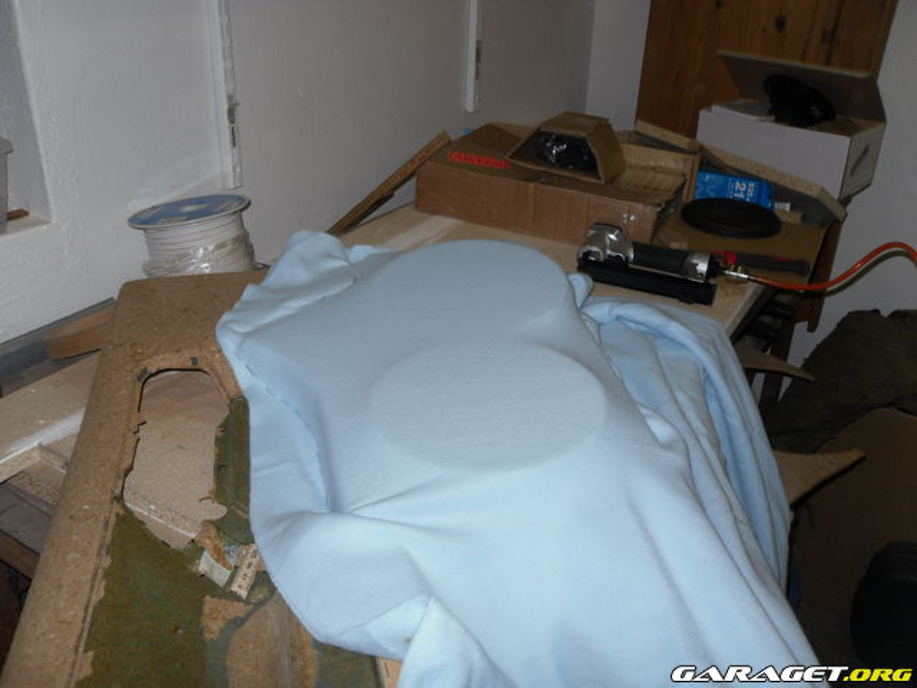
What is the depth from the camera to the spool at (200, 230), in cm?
128.9
